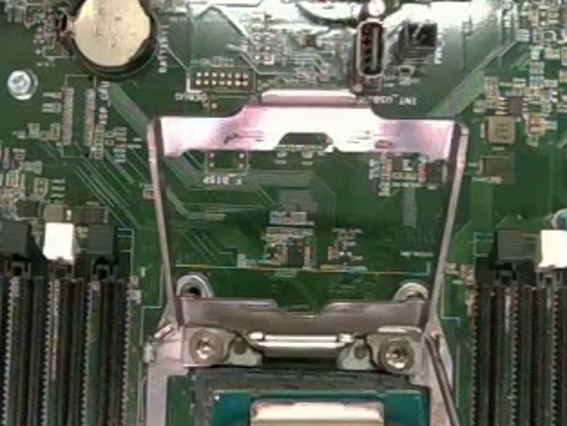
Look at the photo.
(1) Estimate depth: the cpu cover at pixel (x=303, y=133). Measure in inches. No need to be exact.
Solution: The depth is 7 inches.
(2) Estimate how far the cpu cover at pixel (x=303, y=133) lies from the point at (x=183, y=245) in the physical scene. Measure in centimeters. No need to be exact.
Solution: Straight line: 4 centimeters.
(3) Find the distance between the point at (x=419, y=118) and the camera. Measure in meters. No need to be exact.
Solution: 0.18 meters from the camera.
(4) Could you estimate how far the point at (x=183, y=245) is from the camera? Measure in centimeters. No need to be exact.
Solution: I'd say 18 centimeters.
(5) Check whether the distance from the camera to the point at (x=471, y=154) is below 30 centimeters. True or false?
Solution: true
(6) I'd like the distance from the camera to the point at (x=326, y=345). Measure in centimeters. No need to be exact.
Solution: It's 17 centimeters away.
